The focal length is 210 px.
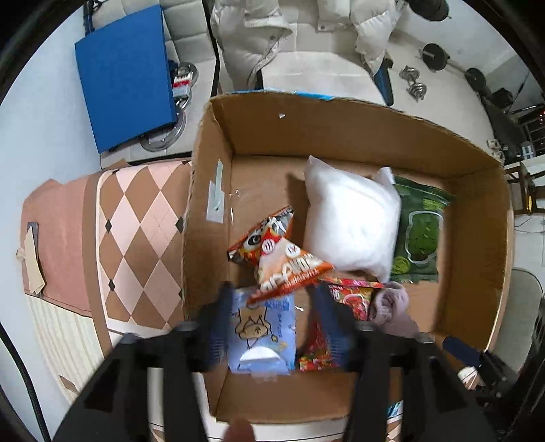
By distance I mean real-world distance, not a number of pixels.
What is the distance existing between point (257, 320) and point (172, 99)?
586mm

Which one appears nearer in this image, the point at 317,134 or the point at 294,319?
the point at 317,134

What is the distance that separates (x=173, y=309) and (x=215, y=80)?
0.66 m

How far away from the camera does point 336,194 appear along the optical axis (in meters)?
0.16

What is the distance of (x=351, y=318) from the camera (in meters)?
0.08

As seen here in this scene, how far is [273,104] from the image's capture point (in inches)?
4.77

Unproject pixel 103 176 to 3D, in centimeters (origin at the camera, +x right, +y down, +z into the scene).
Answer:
(-24.0, -7.6, 21.4)

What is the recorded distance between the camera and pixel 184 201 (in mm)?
218

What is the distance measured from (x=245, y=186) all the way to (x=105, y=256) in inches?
8.35

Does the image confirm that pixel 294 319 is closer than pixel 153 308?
Yes

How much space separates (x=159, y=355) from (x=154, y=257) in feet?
0.60

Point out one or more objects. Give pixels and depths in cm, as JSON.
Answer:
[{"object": "white pillow pack", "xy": [351, 221], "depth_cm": 16.1}, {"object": "orange snack bag", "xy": [282, 261], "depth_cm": 15.4}, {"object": "blue tissue pack", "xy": [262, 333], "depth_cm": 18.6}, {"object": "green pack", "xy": [419, 234], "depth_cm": 18.1}, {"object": "rolled lilac sock", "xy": [391, 309], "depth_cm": 18.3}, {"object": "cardboard box", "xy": [340, 135], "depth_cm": 16.0}]

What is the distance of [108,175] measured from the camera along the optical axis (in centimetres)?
21.4

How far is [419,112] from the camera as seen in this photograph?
3.191 ft

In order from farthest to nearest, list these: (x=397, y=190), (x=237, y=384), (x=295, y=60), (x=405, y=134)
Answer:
(x=295, y=60) > (x=397, y=190) > (x=237, y=384) > (x=405, y=134)

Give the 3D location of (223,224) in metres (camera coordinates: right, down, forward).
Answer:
(-0.045, -0.006, 0.185)

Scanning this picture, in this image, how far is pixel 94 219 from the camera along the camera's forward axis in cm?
21.1

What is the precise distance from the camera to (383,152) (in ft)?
0.59
